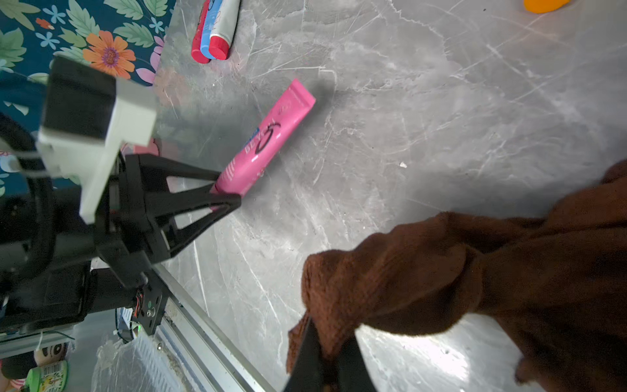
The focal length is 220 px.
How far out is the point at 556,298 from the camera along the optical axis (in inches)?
4.58

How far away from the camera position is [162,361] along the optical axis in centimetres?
33.4

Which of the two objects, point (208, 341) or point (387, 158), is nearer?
point (387, 158)

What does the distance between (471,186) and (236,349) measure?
0.29m

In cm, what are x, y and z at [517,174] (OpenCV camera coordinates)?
(13.0, -1.0, 14.4)

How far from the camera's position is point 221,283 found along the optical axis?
293mm

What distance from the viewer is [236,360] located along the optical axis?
255 mm

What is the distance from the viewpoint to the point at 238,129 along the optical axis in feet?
1.06

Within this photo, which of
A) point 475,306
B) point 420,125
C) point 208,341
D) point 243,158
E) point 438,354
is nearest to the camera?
point 475,306

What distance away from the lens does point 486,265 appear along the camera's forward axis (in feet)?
0.43

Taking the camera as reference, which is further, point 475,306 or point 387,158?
point 387,158

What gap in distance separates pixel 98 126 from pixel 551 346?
0.28 m

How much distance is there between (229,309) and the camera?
10.86 inches

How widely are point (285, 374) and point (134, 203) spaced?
0.663 ft

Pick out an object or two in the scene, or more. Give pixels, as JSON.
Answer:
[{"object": "cloth", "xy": [440, 264]}]

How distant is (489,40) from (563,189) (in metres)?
0.11

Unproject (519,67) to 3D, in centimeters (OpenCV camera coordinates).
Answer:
(13.8, -8.0, 15.2)

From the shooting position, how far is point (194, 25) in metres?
0.48
